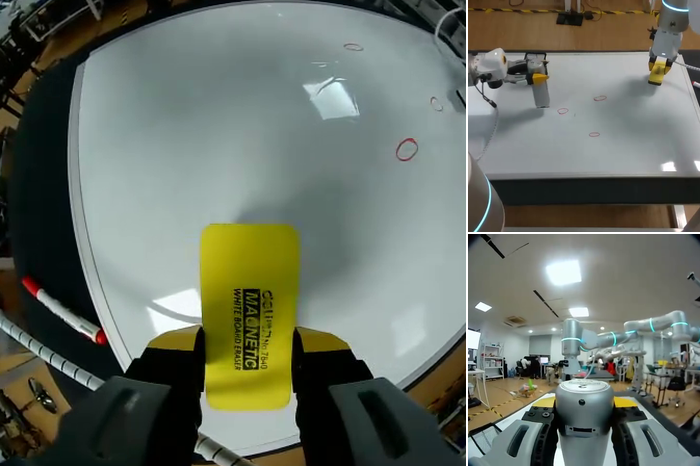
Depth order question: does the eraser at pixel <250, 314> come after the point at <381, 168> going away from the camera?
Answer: nope
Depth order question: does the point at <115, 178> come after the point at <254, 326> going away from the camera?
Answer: yep
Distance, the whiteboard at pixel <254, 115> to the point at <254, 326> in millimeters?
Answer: 174 millimetres
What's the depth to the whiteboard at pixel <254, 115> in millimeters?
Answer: 181 millimetres
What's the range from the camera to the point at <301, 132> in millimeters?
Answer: 177 millimetres
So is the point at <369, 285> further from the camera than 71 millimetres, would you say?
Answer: yep
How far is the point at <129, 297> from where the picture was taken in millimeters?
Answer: 171 millimetres
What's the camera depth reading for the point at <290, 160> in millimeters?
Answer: 175 millimetres
